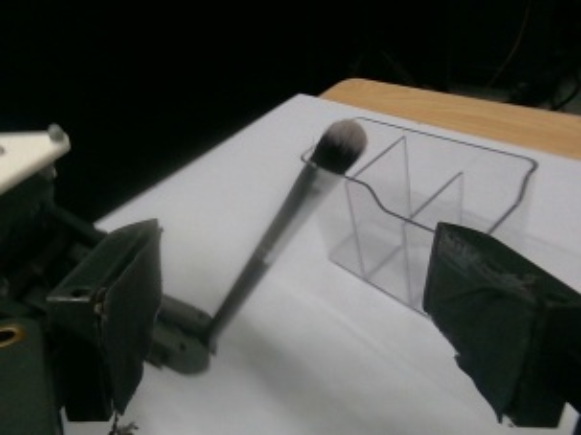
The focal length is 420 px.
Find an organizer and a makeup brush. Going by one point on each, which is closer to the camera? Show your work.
Organizer: at (426, 177), depth ≈ 28.3 cm
Makeup brush: at (342, 142), depth ≈ 9.3 cm
Comparison: 9.3 < 28.3
Answer: makeup brush
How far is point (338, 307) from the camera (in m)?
0.311
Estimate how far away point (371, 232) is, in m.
0.272
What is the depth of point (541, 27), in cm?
126.5
